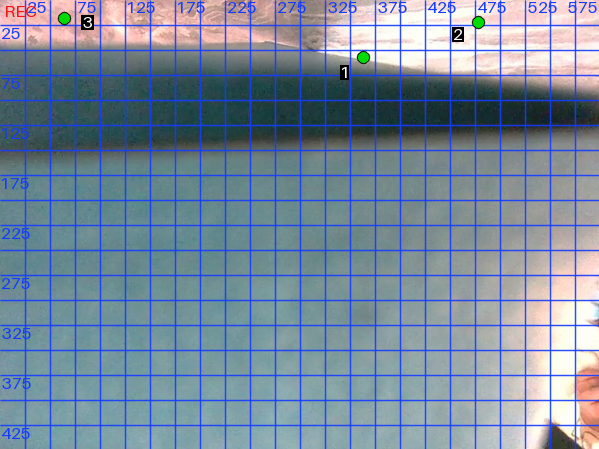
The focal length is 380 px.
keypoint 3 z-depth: 37cm
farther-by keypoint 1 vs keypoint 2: 6cm
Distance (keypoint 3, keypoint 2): 41cm
